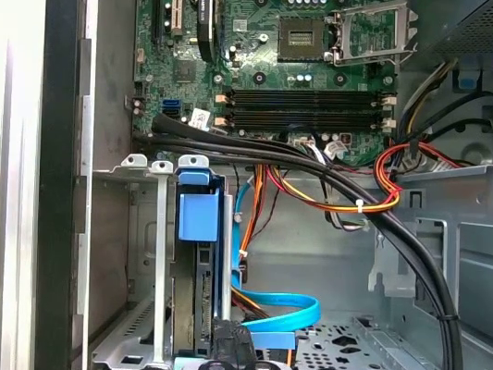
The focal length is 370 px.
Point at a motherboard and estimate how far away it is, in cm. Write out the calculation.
Position in the image: (280, 54)
Endpoints: (135, 56), (396, 67)
Apparent span = √((396 - 135)² + (67 - 56)²) = 261 px
Physical span ≈ 24.8 cm
Distance from the camera = focal length · physical span / apparent span = 370 · 24.8 / 261 = 35.2 cm
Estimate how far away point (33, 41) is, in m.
0.382
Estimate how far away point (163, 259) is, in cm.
21.3
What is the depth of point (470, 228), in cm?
22.5
